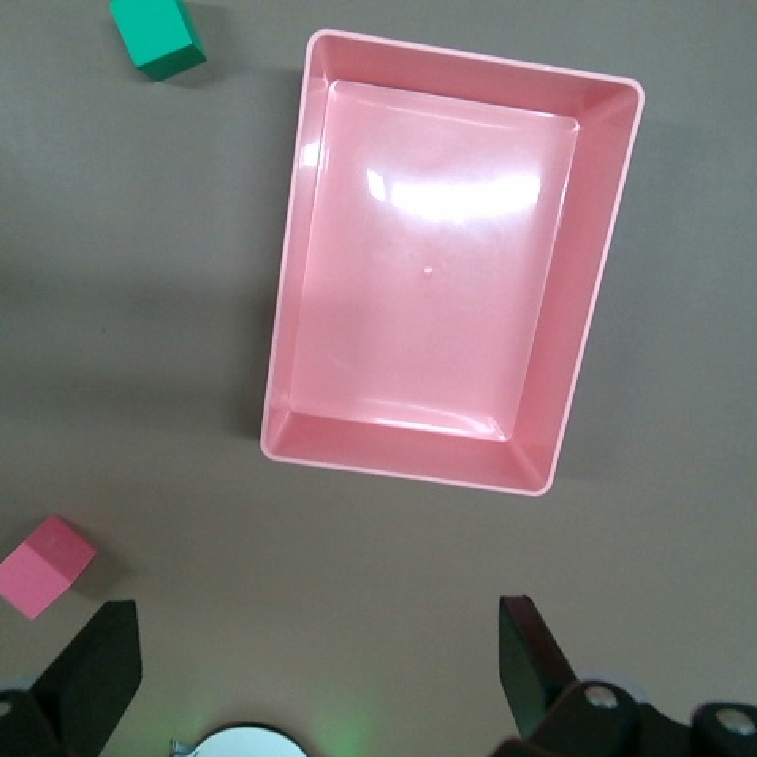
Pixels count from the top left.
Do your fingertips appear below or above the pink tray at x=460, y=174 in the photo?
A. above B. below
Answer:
B
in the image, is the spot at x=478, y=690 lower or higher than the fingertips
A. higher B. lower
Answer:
B
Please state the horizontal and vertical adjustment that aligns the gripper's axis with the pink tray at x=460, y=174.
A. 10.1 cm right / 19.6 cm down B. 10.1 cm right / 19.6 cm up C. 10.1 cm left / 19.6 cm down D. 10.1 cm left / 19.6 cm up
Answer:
B
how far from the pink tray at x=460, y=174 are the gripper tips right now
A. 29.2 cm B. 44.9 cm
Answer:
B
